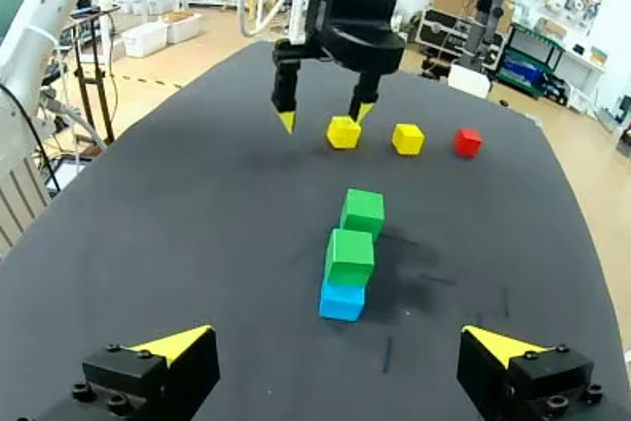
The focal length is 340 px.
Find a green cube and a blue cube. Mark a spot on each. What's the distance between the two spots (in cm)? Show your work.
Green cube: at (352, 250), depth ≈ 23.7 cm
Blue cube: at (342, 304), depth ≈ 24.4 cm
Gap in the image plane ≈ 4.2 cm
Depth gap = 24.4 - 23.7 = 0.7 cm
Total distance = √(gap in the image plane² + depth gap²) = √(4.2² + 0.7²) = 4.3 cm
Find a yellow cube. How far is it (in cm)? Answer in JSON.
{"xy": [409, 139], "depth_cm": 43.3}
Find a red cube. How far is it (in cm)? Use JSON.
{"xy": [469, 142], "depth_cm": 46.7}
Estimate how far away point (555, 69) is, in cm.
340.5
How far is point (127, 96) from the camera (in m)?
1.80
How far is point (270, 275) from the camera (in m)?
0.28
